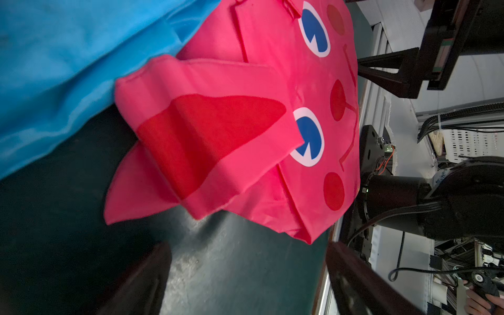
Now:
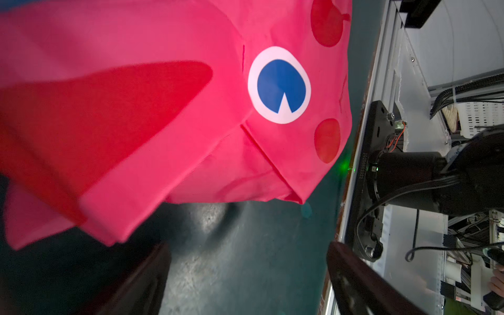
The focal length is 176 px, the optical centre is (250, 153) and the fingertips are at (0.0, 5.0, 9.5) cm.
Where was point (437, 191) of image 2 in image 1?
[422, 216]
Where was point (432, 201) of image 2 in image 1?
[418, 224]
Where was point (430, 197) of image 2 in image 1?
[415, 221]
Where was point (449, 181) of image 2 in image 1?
[433, 206]
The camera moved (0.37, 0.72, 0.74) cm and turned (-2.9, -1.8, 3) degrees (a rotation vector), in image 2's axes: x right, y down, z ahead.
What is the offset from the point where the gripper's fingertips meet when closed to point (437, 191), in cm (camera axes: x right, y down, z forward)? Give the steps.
Same point in image 1: (422, 216)
Lens distortion: small
Without the rotation = (422, 216) rotated by (2.9, 1.8, -3) degrees = (433, 199)
Parallax in y = 199 - 191 = 8 px, too small to triangulate
Depth by eye: about 17.8 cm
Right of the camera: about 19.0 cm
Down from the camera: about 3.6 cm
Offset = (right, down, depth) - fingertips = (19.0, 3.6, 17.8) - (0.0, 5.0, 9.5) = (19.0, -1.4, 8.3) cm
Between the fingers? no
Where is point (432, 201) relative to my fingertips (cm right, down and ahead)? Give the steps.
Same point in image 1: (418, 224)
Lens distortion: small
Without the rotation = (418, 224) rotated by (2.9, 1.8, -3) degrees = (429, 207)
Parallax in y = 207 - 201 = 6 px, too small to triangulate
Depth by eye: about 18.3 cm
Right of the camera: about 19.0 cm
Down from the camera: about 4.6 cm
Offset = (right, down, depth) - fingertips = (19.0, 4.6, 18.3) - (0.0, 5.0, 9.5) = (19.0, -0.4, 8.8) cm
Between the fingers? no
